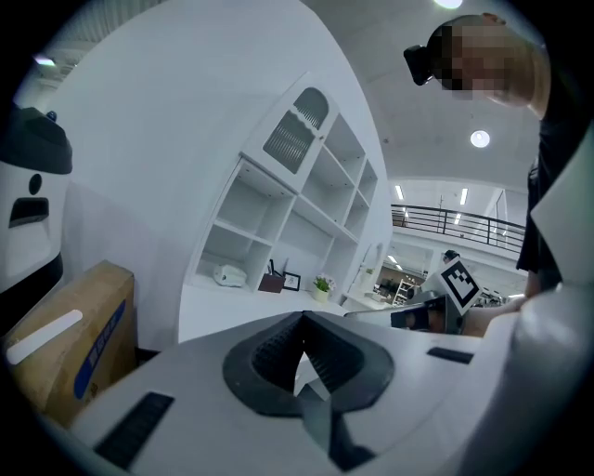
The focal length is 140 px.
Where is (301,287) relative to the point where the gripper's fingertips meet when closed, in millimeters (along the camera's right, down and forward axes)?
(10, 328, 971)

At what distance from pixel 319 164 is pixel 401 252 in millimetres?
5940

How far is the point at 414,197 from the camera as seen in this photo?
4698 mm

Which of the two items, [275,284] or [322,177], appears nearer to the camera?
[275,284]

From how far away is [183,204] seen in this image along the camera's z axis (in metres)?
0.53

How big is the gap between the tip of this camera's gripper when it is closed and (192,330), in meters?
0.34

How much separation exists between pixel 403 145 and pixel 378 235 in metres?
4.33

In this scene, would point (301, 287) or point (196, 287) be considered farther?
point (301, 287)

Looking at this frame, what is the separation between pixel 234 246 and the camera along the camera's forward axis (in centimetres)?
72.3

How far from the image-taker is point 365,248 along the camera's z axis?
1674mm

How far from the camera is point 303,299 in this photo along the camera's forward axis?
2.773 ft

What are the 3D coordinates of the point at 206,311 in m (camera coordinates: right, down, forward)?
(-0.275, 0.215, 0.346)

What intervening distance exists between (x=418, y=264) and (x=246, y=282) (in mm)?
6764

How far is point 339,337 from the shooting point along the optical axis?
0.07 m

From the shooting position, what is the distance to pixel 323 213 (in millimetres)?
748

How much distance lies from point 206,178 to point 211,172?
36 millimetres

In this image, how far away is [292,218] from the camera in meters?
0.94

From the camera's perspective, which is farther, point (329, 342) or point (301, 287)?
point (301, 287)

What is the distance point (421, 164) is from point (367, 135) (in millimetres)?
4345

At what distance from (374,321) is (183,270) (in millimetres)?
797

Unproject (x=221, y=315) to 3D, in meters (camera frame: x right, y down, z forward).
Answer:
(-0.238, 0.233, 0.368)

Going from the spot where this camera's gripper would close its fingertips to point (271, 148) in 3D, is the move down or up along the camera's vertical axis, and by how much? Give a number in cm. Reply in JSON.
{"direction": "up", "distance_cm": 41.3}

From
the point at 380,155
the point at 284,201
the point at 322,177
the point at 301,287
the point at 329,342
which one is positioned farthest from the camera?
the point at 380,155

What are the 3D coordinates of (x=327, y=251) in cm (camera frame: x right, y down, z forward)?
(24.8, 10.3, 121.6)

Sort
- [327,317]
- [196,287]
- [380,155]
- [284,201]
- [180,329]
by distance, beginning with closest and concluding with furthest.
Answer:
[327,317], [180,329], [196,287], [284,201], [380,155]

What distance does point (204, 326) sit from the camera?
0.29 m

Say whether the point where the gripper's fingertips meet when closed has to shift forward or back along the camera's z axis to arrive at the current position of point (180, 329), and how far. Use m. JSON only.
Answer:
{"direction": "forward", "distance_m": 0.123}
